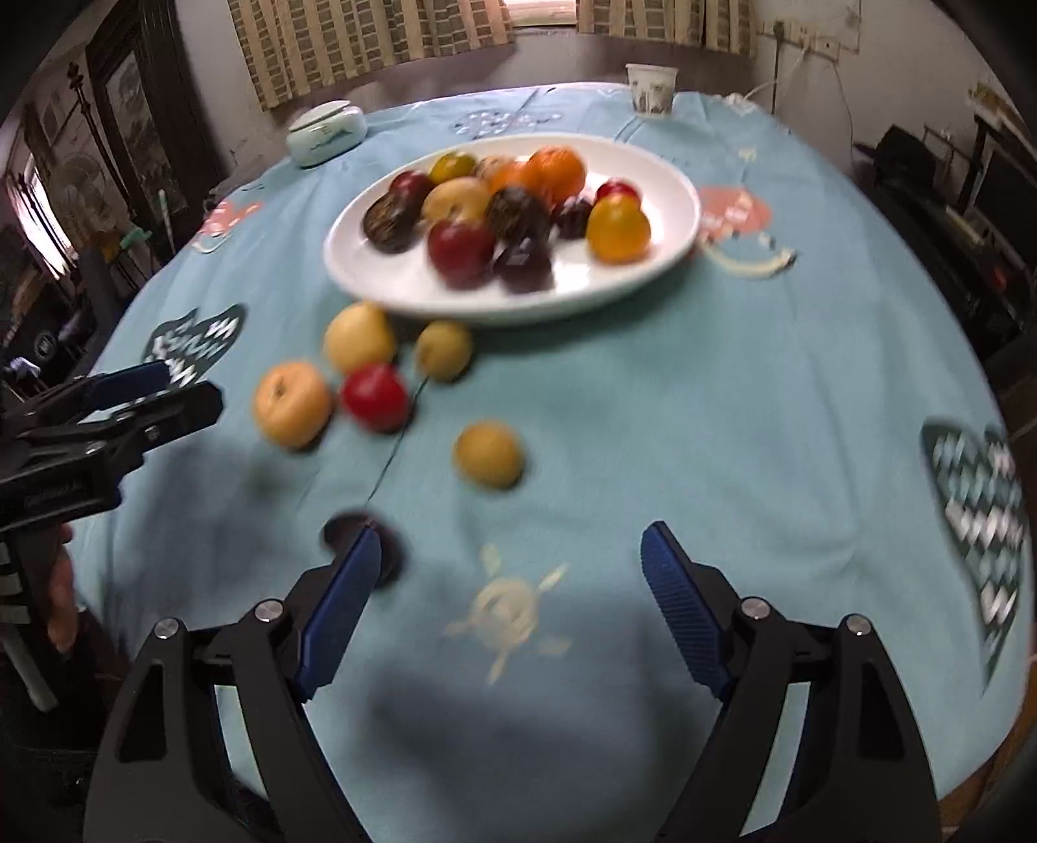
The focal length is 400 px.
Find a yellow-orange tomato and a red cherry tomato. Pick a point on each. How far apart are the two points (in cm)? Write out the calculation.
Yellow-orange tomato: pixel (617, 226), depth ≈ 19.7 cm
Red cherry tomato: pixel (376, 399), depth ≈ 16.6 cm
Offset across the image ≈ 15.4 cm
Depth offset = 19.7 − 16.6 = 3.1 cm
Total distance = √(offset across the image² + depth offset²) = √(15.4² + 3.1²) = 15.7 cm
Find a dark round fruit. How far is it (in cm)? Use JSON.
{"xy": [516, 214], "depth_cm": 20.7}
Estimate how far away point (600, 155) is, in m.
0.278
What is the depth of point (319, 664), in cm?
6.4
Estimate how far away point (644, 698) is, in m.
0.106
